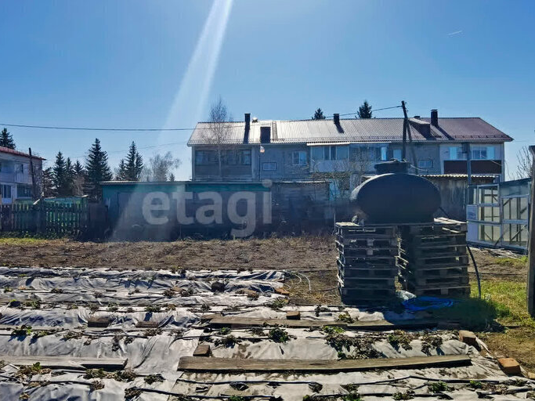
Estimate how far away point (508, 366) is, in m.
4.52
